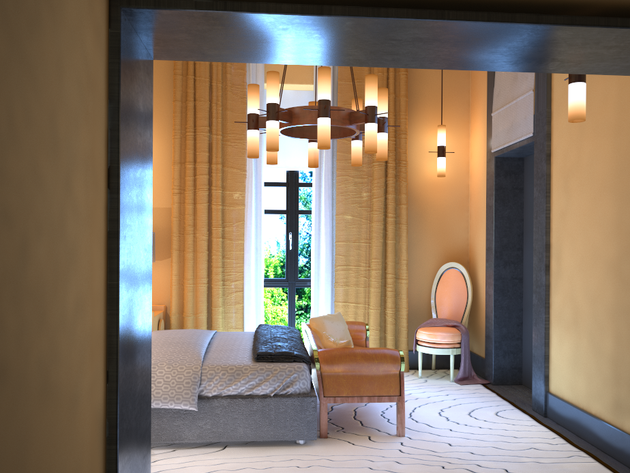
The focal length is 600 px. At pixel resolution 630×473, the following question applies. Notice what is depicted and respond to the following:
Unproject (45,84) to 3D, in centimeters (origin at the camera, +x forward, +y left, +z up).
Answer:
(149, 66, 37)

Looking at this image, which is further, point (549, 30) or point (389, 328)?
point (389, 328)

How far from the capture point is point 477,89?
20.7 ft

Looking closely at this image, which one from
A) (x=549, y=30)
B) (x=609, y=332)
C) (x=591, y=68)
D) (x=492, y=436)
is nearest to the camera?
(x=549, y=30)

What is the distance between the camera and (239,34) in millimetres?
2324

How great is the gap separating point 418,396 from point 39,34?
4.46 metres

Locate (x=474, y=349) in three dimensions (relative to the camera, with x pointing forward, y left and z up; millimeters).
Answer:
(6311, -1674, -1190)

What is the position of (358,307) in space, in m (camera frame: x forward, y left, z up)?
(6.27, -0.45, -0.74)

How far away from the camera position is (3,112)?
4.13 feet

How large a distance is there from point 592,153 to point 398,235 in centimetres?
251

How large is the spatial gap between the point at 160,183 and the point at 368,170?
215 cm

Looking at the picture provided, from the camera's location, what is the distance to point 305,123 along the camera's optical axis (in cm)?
420

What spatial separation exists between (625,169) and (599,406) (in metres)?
1.53

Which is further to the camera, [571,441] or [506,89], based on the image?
[506,89]

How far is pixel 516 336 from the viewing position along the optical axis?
570cm

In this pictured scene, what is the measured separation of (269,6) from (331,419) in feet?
10.6

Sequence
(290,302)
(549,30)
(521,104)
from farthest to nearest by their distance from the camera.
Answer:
(290,302)
(521,104)
(549,30)

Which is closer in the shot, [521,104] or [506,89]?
[521,104]

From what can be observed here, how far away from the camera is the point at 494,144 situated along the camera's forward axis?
5669 mm

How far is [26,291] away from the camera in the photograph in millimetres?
1376

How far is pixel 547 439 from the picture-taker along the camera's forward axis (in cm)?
405

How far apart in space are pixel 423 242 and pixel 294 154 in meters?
1.69

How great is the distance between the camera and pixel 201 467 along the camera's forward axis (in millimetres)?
3515
